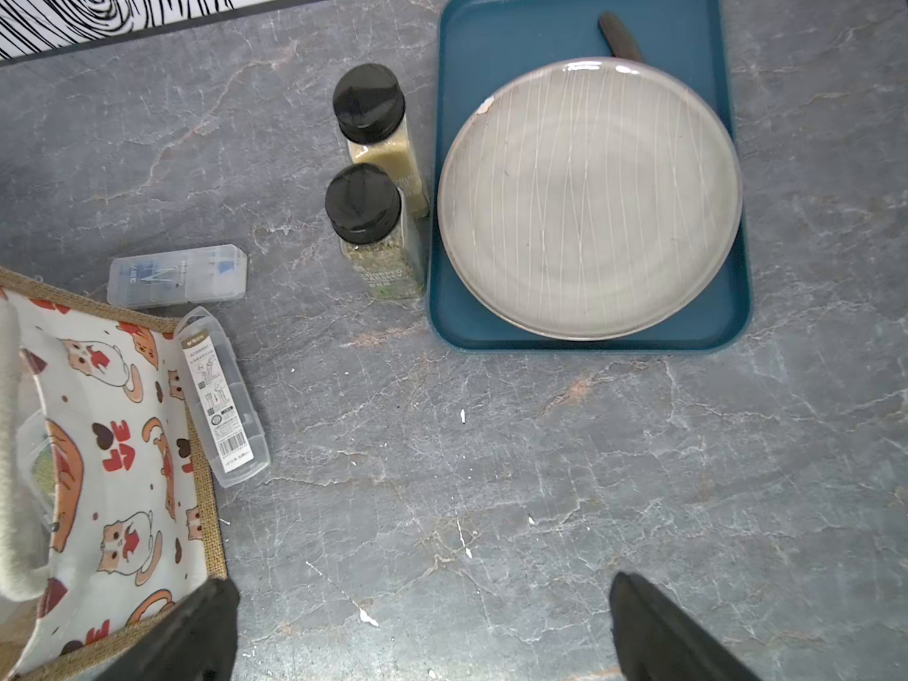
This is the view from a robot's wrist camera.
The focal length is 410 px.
Which one's closer to my fingers, the canvas bag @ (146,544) or the pale round plate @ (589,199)? Answer in a sentence. Answer: That's the canvas bag.
Which one's closer to my fingers, the blue tray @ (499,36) or the label @ (215,397)? Answer in a sentence. Answer: That's the label.
